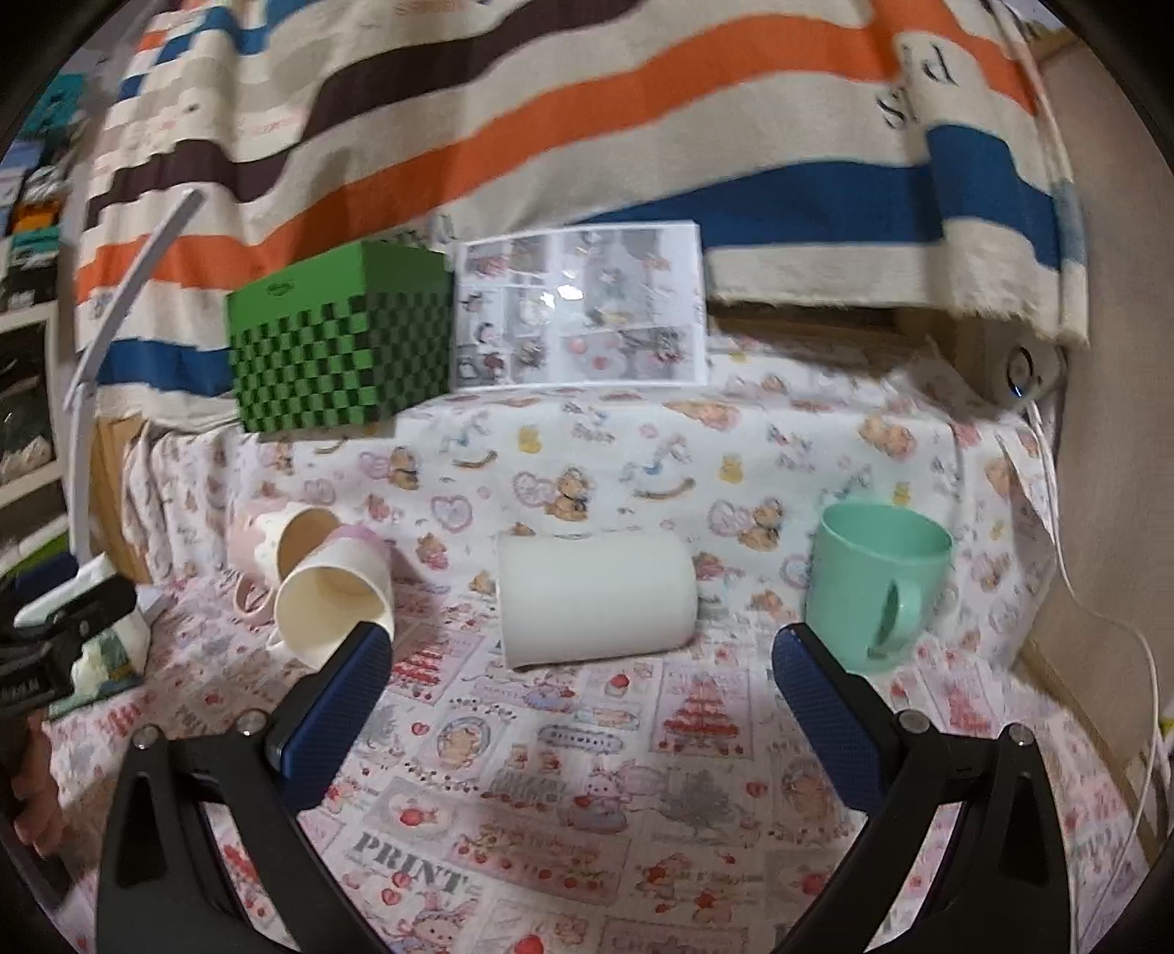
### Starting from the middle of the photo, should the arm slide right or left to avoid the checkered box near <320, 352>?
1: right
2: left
1

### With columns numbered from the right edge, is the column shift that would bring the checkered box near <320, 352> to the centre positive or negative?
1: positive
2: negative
2

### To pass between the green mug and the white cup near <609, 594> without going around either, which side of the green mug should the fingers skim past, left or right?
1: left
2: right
1

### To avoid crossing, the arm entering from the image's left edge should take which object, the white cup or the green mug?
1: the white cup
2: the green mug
1

